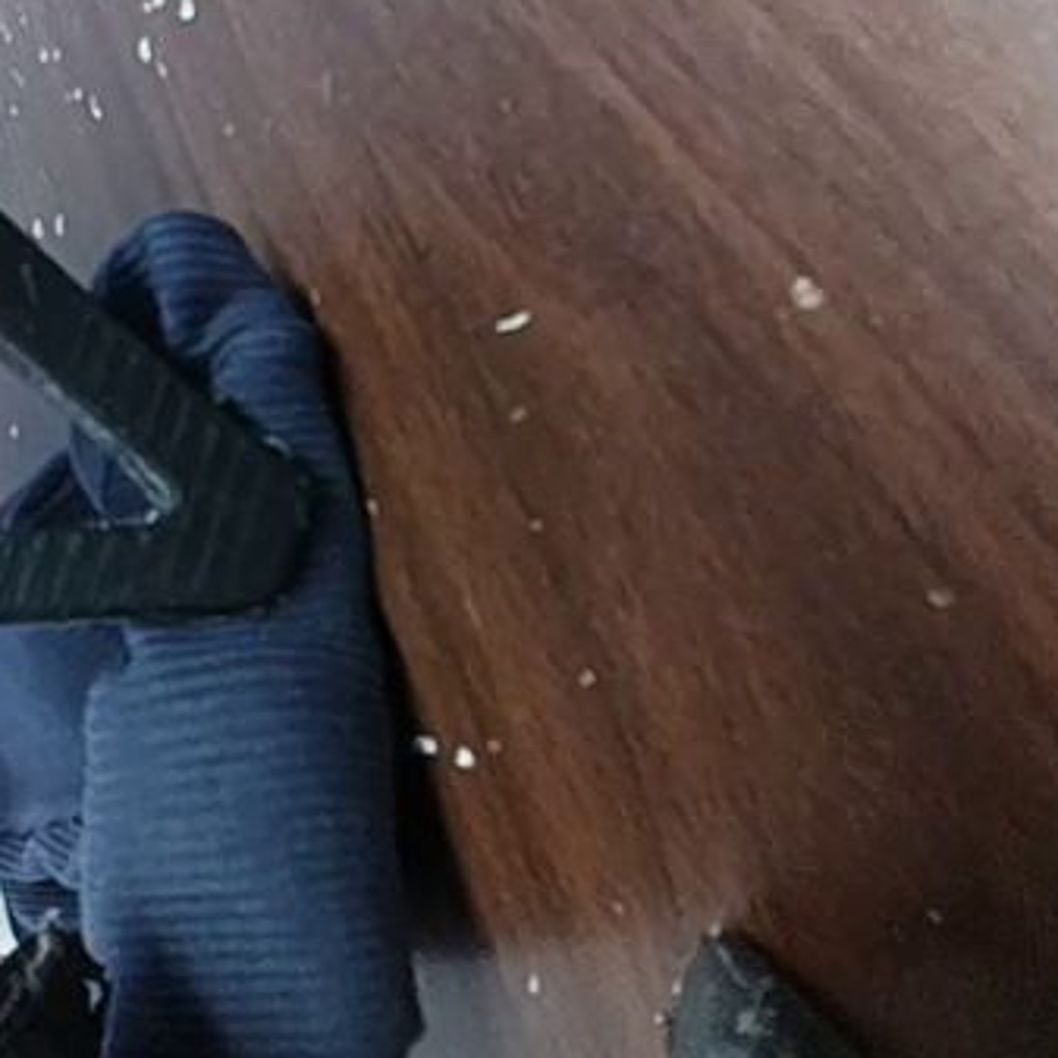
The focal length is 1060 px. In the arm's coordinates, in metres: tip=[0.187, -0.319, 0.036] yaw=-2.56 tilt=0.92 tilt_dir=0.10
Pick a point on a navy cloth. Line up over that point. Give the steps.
Navy cloth: at (174, 789)
Where the gripper would land: (399, 988)
Offset right in the picture: about -0.024 m
Offset up in the picture: about 0.017 m
Picture right, in the arm's axes = (cos(yaw), sin(yaw)) = (cos(-2.56), sin(-2.56)) = (-0.836, -0.549)
Picture up, in the arm's axes = (-sin(yaw), cos(yaw)) = (0.549, -0.836)
Move = offset right * picture right + offset up * picture up = -0.024 * (-0.836, -0.549) + 0.017 * (0.549, -0.836) = (0.029, -0.001) m
Goal = tip + move = (0.187, -0.319) + (0.029, -0.001) = (0.216, -0.320) m
Distance to move = sqrt(0.029^2 + (-0.001)^2) = 0.029 m
Already lined up (within 0.02 m)? 0.029 >= 0.02, so no
